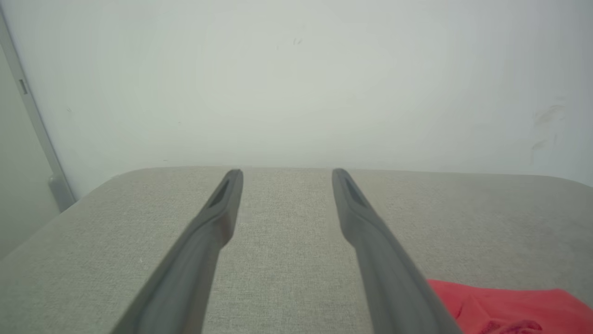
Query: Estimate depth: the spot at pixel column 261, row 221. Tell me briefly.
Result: Close to 0.321 m.
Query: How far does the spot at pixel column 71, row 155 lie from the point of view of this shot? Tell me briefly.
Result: Approximately 0.672 m.
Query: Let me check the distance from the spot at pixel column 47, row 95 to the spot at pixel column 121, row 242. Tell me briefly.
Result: ~0.624 m
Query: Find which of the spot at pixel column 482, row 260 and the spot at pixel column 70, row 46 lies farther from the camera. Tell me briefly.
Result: The spot at pixel column 70, row 46, by depth.
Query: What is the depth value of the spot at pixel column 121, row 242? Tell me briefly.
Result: 0.285 m.
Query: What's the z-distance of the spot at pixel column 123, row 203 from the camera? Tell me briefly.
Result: 0.364 m or so.
